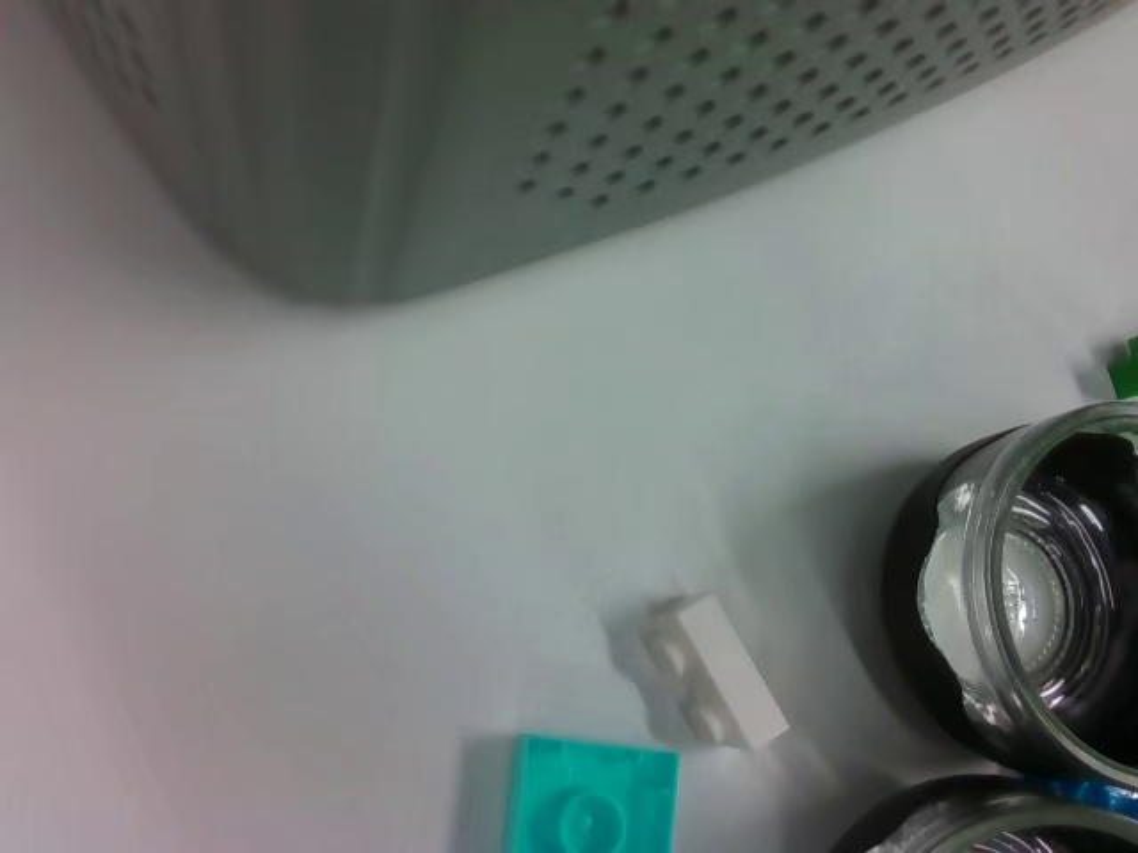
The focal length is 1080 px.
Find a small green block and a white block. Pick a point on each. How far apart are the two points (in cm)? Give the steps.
Small green block: pixel (587, 798), depth ≈ 21.2 cm
White block: pixel (697, 649), depth ≈ 21.7 cm
Difference across the image ≈ 3.6 cm
Depth difference = 21.7 - 21.2 = 0.5 cm
Distance = √(difference across the image² + depth difference²) = √(3.6² + 0.5²) = 3.6 cm
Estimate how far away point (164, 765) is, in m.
0.201
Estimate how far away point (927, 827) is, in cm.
20.1
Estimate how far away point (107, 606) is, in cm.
20.4
